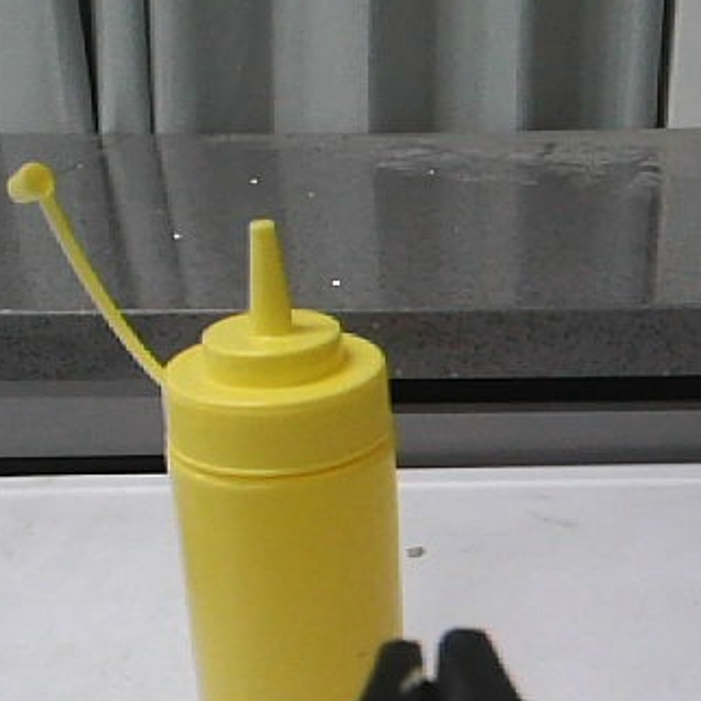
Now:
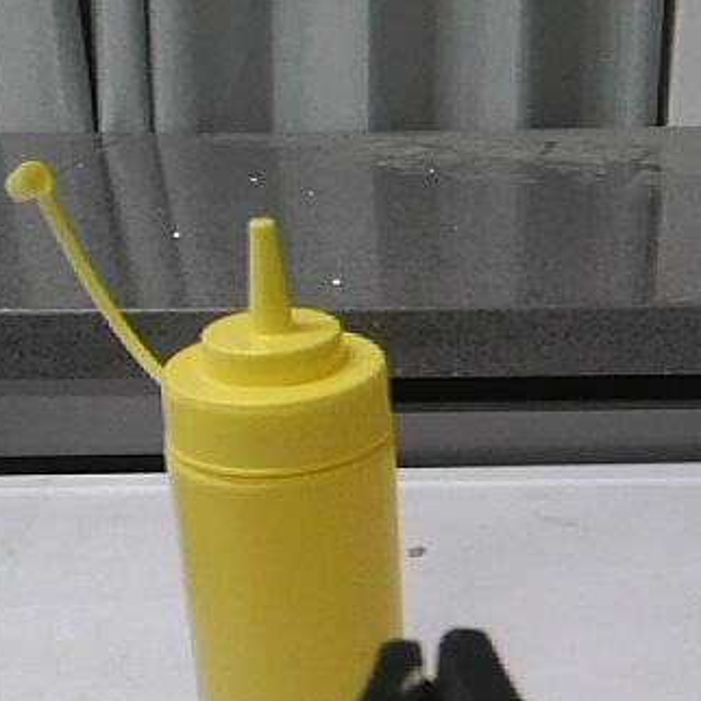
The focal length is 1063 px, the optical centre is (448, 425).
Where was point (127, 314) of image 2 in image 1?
[127, 315]
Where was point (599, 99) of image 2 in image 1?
[599, 101]
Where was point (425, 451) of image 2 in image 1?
[425, 452]
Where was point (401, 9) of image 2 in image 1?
[401, 11]
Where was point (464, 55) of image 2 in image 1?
[464, 57]
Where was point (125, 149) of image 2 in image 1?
[126, 150]
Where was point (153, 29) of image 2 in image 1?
[153, 31]
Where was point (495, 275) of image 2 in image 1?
[494, 276]
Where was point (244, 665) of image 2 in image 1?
[245, 665]
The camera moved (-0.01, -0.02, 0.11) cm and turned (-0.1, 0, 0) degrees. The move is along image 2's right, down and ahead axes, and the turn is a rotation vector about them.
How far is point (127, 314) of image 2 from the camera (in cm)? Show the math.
Same point in image 1: (127, 315)
Lens distortion: small
Without the rotation = (127, 315) rotated by (0.1, 0, 0) degrees = (127, 313)
Shift in y = 313 − 314 = -1 px, too small to triangulate
Depth by eye ≈ 55.0 cm
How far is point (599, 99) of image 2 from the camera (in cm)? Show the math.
Same point in image 1: (599, 101)
Lens distortion: small
Without the rotation = (599, 101) rotated by (0.1, 0, 0) degrees = (599, 99)
Shift in x = 599 − 599 = 0 px, too small to triangulate
Depth by eye ≈ 116.5 cm
